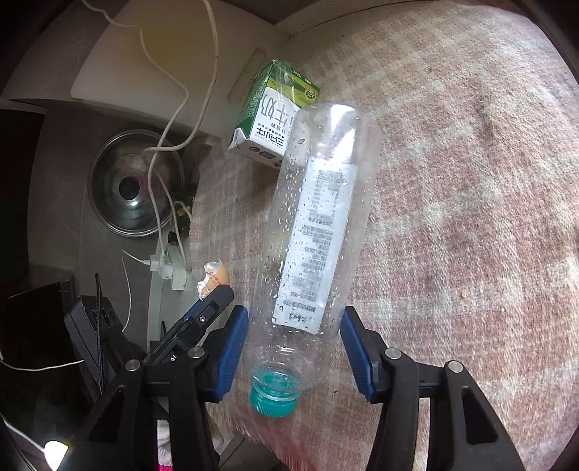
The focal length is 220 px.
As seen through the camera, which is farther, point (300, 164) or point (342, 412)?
point (342, 412)

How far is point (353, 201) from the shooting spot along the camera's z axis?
0.099 metres

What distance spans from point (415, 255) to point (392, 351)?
0.062 meters

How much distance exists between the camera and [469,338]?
7.7 cm

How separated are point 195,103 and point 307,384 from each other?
414mm

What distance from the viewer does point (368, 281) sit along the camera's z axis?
137 millimetres

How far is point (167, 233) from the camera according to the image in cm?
59.6

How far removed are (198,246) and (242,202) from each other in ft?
0.500

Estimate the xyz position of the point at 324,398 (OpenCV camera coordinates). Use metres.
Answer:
(0.024, 0.111, 0.141)

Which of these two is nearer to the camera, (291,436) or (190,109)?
(291,436)

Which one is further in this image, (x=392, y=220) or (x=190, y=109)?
(x=190, y=109)

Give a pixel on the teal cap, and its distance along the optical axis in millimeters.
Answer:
[273, 397], 115 millimeters

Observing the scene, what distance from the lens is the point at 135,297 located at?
62.8 centimetres

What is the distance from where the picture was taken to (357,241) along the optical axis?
104 millimetres

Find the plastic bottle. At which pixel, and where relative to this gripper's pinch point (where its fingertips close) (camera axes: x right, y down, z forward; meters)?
(318, 232), offset (0.011, -0.045, -0.029)

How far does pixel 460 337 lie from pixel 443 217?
0.065 m

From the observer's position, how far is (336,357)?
0.144 m

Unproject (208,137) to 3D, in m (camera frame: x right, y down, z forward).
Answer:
(-0.156, -0.212, 0.356)

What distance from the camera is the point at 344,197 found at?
98 millimetres
